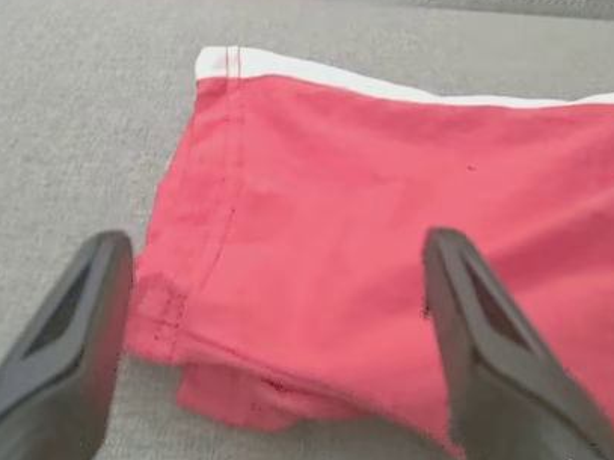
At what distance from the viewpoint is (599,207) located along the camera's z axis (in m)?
0.209

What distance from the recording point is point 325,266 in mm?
200

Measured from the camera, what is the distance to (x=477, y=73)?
0.330m

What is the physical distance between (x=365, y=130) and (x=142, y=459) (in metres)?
0.135

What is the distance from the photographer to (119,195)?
236mm

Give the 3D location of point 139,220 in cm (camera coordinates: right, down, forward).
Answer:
(-5.2, -0.3, 22.7)

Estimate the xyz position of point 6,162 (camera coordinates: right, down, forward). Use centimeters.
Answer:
(-10.3, -2.3, 24.6)

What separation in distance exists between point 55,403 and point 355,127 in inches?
7.49

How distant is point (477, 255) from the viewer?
0.329ft

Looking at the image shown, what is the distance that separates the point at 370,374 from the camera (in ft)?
0.540

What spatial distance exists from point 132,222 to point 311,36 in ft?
0.553

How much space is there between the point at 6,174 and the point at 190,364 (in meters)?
0.111

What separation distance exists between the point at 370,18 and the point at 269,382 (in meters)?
0.265

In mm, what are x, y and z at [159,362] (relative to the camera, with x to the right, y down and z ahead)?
(-37, 33, 186)

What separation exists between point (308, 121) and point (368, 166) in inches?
1.10

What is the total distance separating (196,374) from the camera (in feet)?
0.579

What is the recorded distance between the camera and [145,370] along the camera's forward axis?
184 millimetres

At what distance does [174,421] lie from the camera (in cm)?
17.4
